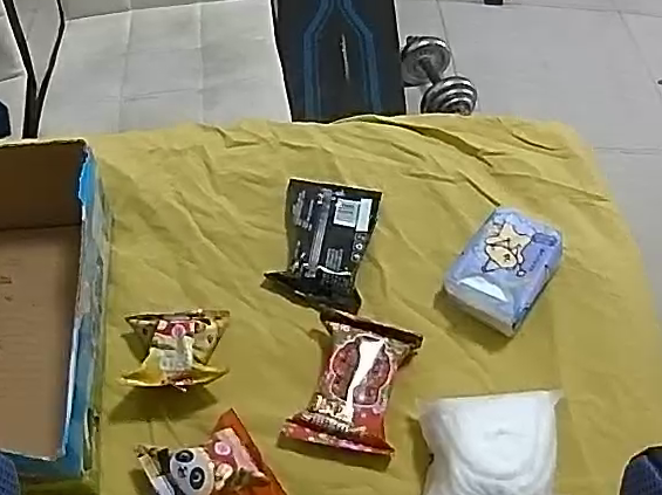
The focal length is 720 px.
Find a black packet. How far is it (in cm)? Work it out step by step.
Location: (328, 240)
Endpoints: (287, 234), (366, 251)
Span in pixels = sqrt((366 - 287)^2 + (251 - 234)^2) = 81 px
True span: about 6.9 cm
Depth = focal length * true span / span in pixels = 720 * 6.9 / 81 = 61.3 cm
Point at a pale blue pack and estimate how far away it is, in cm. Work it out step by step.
Location: (504, 266)
Endpoints: (467, 243), (542, 290)
Span in pixels = sqrt((542 - 467)^2 + (290 - 243)^2) = 89 px
True span: about 7.4 cm
Depth = focal length * true span / span in pixels = 720 * 7.4 / 89 = 59.9 cm
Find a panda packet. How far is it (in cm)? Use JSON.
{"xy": [209, 480], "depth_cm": 46.3}
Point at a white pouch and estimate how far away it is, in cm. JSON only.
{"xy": [490, 468], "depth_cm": 46.3}
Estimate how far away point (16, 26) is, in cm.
113.3
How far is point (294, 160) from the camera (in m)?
0.68
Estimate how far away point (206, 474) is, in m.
0.47
